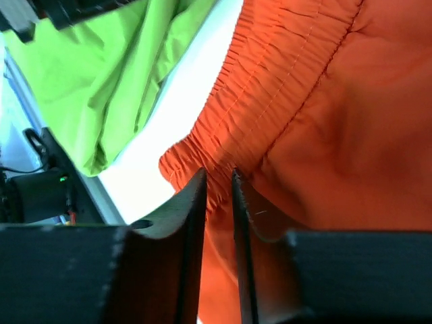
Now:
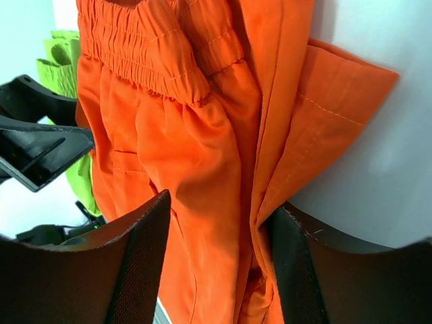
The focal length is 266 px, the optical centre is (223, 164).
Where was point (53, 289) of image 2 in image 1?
on the gripper
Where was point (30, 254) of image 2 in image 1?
on the gripper
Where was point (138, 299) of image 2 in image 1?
on the gripper
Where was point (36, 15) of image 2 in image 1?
out of view
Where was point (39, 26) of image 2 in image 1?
out of view
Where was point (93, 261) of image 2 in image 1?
on the gripper
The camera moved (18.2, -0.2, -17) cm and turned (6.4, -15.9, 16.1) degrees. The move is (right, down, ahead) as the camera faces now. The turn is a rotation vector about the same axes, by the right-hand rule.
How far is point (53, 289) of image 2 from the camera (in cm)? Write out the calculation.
In image 1: it moves with the camera, so can't triangulate
Depth by eye ≈ 5.7 cm
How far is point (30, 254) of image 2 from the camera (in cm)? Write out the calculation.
In image 1: it moves with the camera, so can't triangulate
Depth by eye ≈ 5.0 cm
